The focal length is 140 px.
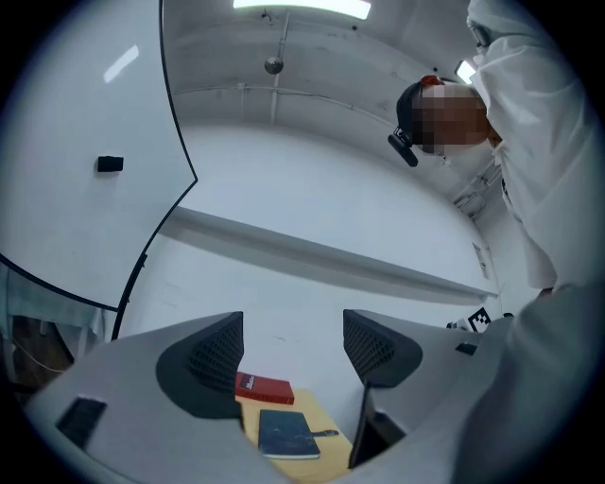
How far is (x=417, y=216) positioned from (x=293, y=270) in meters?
1.268

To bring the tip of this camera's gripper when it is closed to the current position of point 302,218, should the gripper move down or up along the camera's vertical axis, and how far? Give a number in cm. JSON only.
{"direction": "up", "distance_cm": 19.4}

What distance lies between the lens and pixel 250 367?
535 millimetres

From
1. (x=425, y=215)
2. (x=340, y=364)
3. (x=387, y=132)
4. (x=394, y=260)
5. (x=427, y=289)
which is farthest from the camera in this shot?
(x=387, y=132)

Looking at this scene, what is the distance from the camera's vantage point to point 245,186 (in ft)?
2.820

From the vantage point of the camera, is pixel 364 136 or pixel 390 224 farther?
pixel 364 136

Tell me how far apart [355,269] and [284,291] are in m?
0.482

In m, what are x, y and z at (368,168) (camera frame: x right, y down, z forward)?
(0.720, -0.803, 1.350)

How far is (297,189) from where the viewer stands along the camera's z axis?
3.066 ft

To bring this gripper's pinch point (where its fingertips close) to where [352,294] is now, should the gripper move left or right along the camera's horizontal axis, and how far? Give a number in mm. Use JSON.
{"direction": "right", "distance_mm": 301}

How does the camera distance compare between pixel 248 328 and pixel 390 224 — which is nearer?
pixel 248 328

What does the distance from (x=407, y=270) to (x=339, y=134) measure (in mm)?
1763

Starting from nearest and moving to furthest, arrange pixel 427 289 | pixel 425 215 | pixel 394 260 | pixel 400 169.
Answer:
pixel 394 260
pixel 427 289
pixel 425 215
pixel 400 169

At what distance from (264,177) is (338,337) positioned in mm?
1114

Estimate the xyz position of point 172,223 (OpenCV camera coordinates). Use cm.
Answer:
(-89.9, -13.8, 79.4)

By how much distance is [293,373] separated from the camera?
1.822 feet

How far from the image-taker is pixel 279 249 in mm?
858

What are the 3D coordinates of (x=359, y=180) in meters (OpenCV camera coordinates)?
(0.530, -0.574, 1.179)

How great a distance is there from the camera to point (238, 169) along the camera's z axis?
93.7 centimetres

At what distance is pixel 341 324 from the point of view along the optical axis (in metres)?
0.716

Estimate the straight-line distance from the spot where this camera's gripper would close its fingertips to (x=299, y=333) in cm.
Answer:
68.5

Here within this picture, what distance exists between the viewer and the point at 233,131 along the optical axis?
1.267 m

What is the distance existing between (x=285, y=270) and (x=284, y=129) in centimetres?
167.9

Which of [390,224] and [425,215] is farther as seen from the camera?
[425,215]

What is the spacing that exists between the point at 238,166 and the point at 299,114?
1.206 m

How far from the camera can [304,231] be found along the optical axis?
77.3 cm

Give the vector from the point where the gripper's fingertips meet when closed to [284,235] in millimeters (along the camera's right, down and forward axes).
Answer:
(-99, -93, 640)
